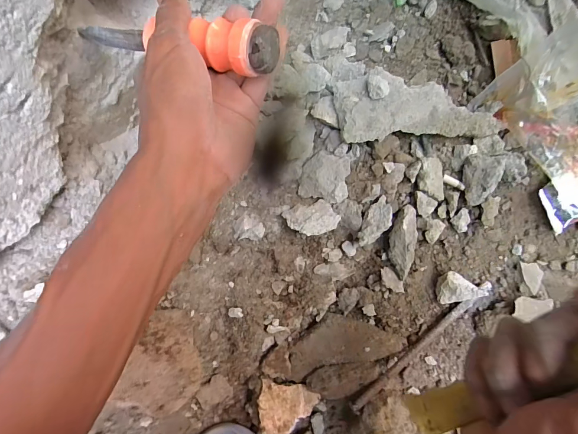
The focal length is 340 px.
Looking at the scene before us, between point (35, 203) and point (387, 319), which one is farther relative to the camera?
point (387, 319)

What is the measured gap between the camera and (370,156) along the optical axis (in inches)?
14.29

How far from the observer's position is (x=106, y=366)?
196 mm

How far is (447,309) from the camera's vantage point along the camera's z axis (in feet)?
1.201

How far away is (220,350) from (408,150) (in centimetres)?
30.0

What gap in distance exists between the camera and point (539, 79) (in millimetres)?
339

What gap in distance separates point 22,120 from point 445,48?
41.1 centimetres

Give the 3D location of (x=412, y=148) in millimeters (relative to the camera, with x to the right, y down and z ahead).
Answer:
(135, -75, 371)

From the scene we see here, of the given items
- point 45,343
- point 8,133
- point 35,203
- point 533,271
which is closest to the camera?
point 45,343

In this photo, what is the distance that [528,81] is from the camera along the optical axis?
0.344 m

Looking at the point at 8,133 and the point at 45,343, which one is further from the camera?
the point at 8,133

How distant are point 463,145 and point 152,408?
0.415m

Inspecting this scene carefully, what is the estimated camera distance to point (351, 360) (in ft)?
1.173

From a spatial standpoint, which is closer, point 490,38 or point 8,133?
point 8,133

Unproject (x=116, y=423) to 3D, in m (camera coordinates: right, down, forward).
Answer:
(-0.186, 0.223, 0.365)

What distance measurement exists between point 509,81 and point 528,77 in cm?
1.9

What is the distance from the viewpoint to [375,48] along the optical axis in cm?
38.1

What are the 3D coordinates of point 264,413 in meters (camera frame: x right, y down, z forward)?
(-0.025, 0.200, 0.345)

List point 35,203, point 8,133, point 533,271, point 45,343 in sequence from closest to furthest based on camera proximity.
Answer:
point 45,343
point 8,133
point 35,203
point 533,271

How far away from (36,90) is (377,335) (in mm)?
370

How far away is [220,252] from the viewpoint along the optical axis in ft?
1.193

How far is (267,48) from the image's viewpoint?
213 millimetres

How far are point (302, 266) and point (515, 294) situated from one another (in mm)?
234
